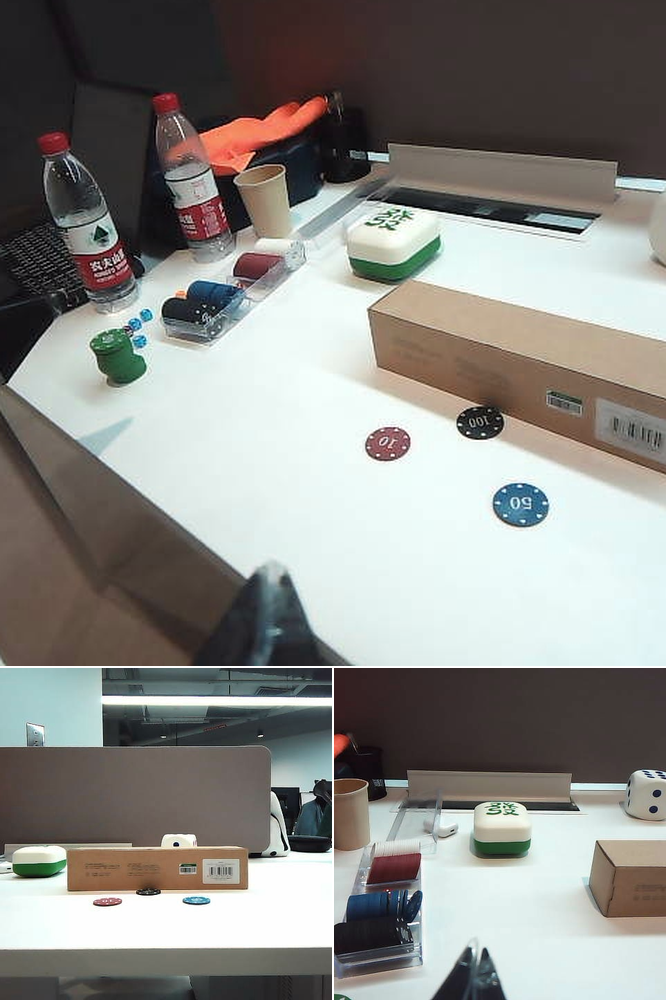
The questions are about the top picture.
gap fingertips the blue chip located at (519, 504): 40 cm
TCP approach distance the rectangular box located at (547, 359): 34 cm
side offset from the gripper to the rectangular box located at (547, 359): 17 cm right
